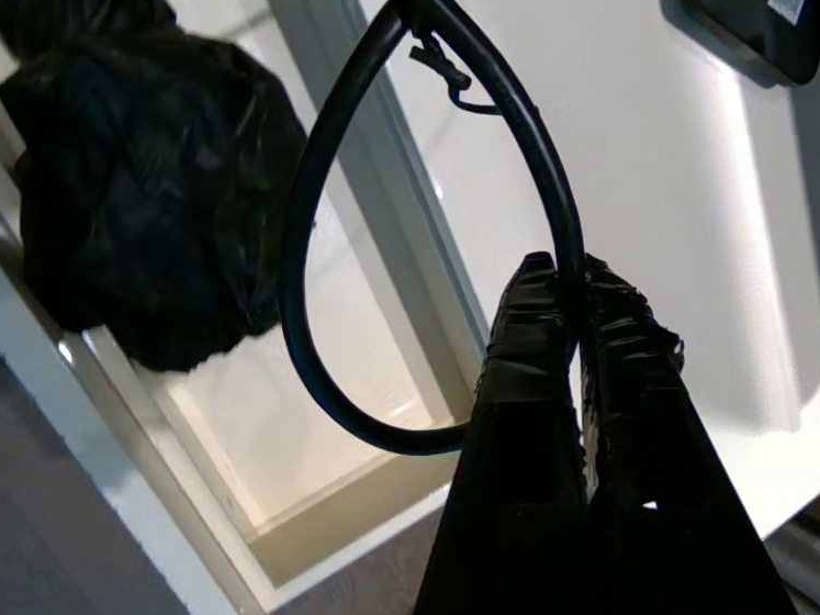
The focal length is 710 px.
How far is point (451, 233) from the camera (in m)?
0.366
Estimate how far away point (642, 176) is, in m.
0.413
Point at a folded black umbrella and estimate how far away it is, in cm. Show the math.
Pixel: (136, 189)
Endpoints: (19, 160), (293, 110)
Size in the image = sqrt((293 - 19)^2 + (160 - 110)^2) = 279 px
True size: about 13.2 cm
Distance = focal length * true size / size in the image = 710 * 13.2 / 279 = 33.6 cm
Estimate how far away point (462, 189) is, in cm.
36.2
